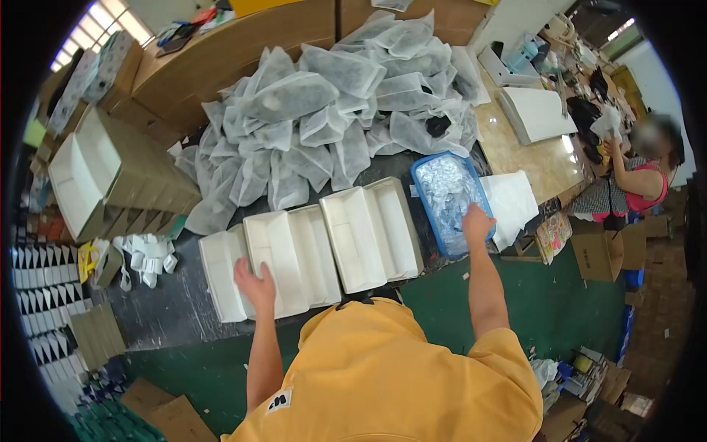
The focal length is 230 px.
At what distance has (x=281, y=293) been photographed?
26.81 inches

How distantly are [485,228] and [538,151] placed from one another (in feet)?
2.262

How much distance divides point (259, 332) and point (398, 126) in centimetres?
74.3

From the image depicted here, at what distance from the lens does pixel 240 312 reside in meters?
0.709

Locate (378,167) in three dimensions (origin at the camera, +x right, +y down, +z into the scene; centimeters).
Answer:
(7.6, -22.5, 78.7)

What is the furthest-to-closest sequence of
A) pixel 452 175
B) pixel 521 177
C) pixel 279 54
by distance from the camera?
pixel 521 177, pixel 452 175, pixel 279 54

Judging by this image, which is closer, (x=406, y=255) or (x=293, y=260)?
(x=293, y=260)

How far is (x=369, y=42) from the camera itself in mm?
557

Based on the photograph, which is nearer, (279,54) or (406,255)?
(279,54)

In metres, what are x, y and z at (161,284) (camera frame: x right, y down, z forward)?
(-0.907, 0.250, 0.729)

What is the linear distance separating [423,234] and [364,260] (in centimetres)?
22.9

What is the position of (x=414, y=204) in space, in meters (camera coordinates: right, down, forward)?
(0.200, -0.092, 0.777)

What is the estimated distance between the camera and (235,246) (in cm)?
69.9

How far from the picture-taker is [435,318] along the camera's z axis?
4.833 ft

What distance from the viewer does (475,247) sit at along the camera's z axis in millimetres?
536

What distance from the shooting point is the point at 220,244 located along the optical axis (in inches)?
27.66

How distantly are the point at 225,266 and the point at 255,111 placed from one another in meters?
0.531

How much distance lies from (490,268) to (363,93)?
0.586m

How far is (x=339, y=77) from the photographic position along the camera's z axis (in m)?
0.564

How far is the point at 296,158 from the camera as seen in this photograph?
0.668m

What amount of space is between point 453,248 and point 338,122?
1.768 feet

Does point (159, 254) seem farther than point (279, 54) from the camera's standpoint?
Yes

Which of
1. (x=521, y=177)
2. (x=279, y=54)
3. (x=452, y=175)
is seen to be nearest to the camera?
(x=279, y=54)
